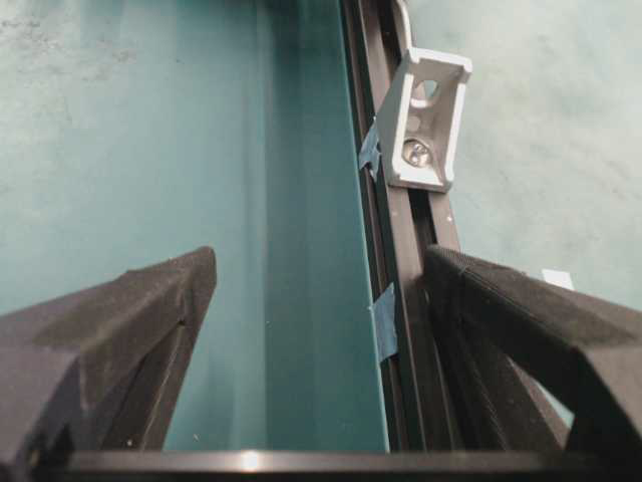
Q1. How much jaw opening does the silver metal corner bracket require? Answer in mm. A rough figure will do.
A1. 25 mm

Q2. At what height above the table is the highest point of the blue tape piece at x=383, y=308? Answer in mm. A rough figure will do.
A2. 30 mm

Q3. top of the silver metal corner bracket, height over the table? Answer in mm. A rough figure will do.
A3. 63 mm

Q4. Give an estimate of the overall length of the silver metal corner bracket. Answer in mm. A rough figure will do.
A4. 38 mm

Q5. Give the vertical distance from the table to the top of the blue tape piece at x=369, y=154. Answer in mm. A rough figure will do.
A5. 34 mm

